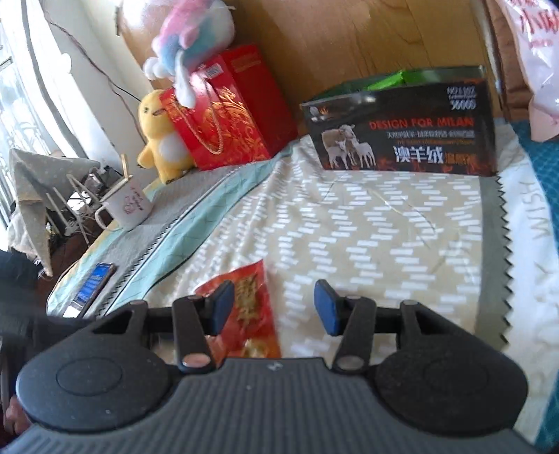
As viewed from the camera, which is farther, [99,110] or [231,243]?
[99,110]

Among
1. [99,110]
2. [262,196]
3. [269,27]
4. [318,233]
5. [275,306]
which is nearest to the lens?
[275,306]

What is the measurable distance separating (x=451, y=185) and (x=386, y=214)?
0.212ft

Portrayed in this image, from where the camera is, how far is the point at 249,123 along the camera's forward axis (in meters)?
0.390

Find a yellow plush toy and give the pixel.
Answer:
(157, 140)

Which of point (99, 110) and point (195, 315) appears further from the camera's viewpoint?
point (99, 110)

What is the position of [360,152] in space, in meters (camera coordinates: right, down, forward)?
(0.089, -0.072, 0.247)

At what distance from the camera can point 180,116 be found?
0.461 m

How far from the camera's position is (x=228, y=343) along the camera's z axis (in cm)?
15.6

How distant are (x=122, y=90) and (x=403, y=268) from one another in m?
0.884

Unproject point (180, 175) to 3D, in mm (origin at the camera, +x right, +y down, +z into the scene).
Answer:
(-214, -114, 574)

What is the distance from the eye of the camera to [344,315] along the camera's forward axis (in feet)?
0.297

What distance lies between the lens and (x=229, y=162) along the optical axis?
480 mm

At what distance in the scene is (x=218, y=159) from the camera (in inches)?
19.26

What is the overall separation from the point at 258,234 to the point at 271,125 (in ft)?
0.789

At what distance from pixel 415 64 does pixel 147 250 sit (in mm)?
457

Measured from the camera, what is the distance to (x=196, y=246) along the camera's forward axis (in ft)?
0.934

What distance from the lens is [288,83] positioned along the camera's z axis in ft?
1.356
